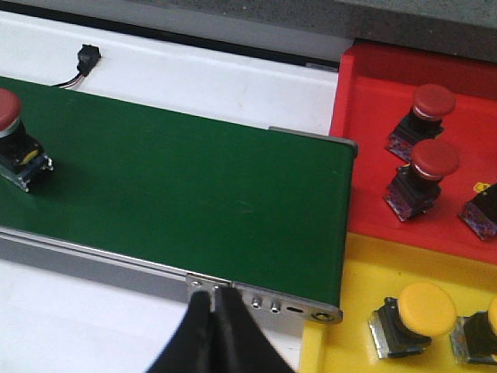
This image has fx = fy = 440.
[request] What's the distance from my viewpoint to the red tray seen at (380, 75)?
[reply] ~51.0 cm
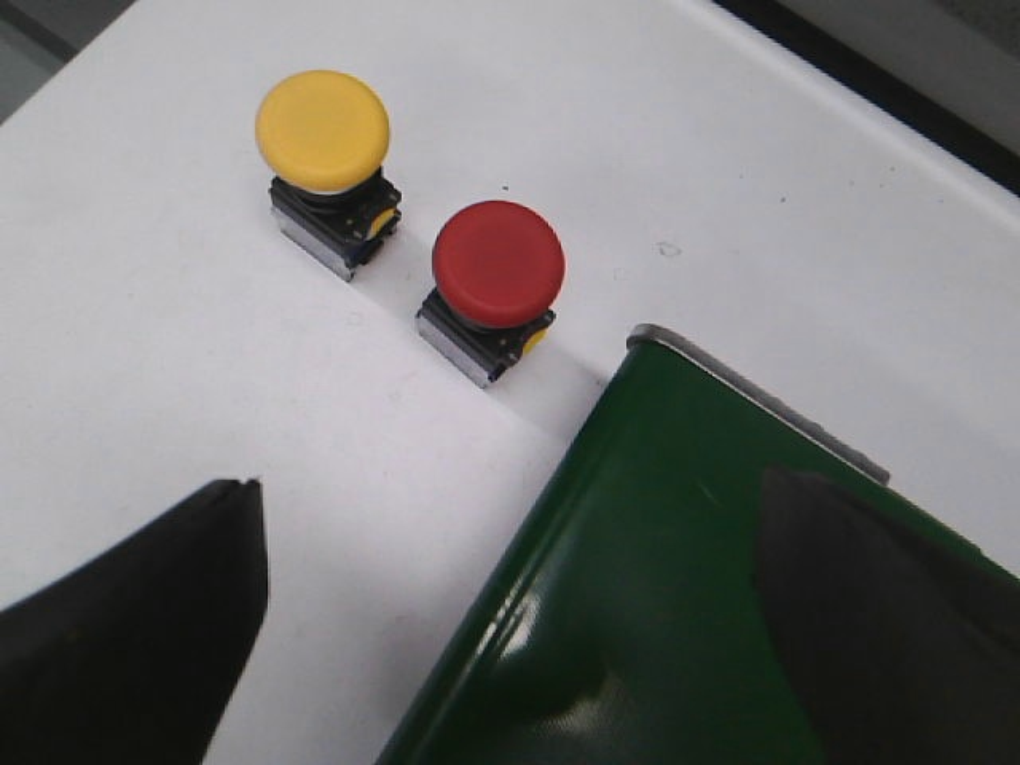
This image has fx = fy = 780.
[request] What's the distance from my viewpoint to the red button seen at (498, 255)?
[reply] ~22.4 cm
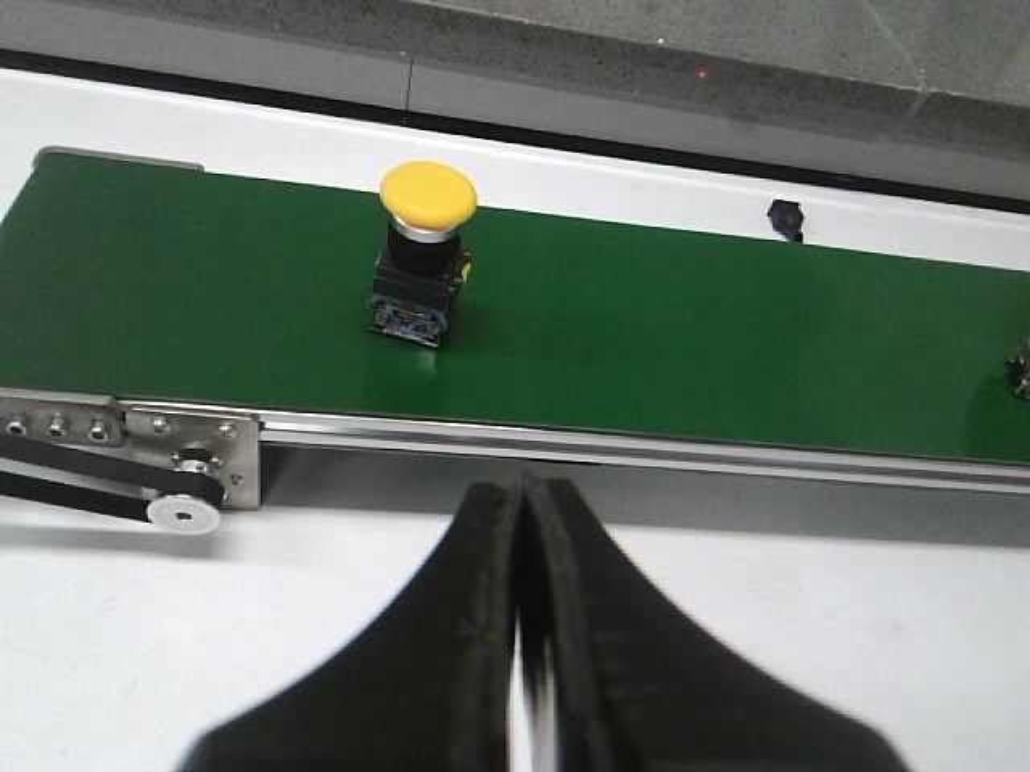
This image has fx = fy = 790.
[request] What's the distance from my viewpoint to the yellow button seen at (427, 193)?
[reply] ~29.4 cm
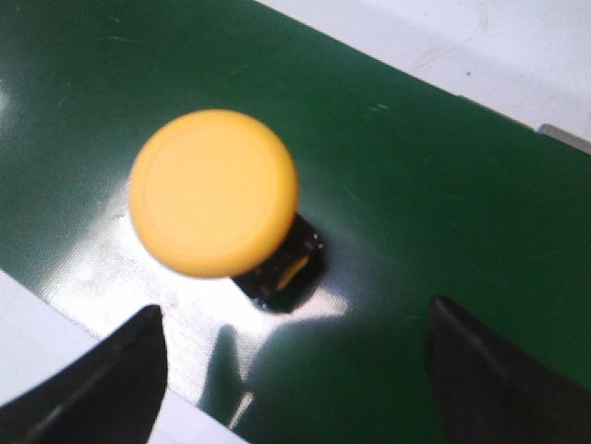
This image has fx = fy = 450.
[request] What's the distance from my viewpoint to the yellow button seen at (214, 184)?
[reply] ~10.0 cm
